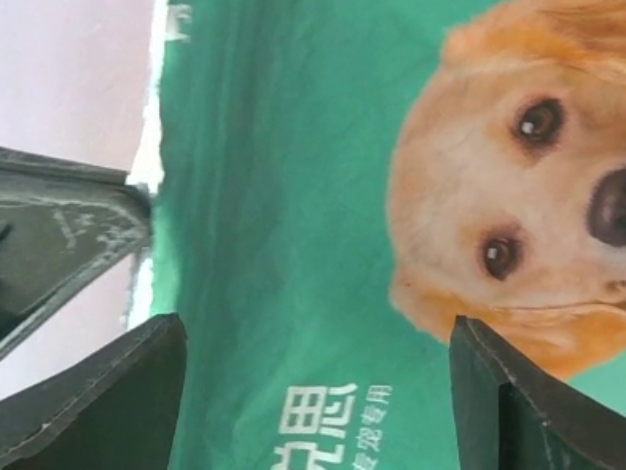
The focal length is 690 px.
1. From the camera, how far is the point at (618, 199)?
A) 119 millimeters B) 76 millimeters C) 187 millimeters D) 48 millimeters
C)
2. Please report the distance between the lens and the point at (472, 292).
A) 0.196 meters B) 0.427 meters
A)
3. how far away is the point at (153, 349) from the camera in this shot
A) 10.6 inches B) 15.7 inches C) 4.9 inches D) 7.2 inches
C)
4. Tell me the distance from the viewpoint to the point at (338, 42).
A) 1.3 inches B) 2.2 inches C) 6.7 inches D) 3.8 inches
C)
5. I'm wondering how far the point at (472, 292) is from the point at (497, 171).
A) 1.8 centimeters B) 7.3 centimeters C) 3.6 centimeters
C)
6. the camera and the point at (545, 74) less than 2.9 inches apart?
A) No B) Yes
A)
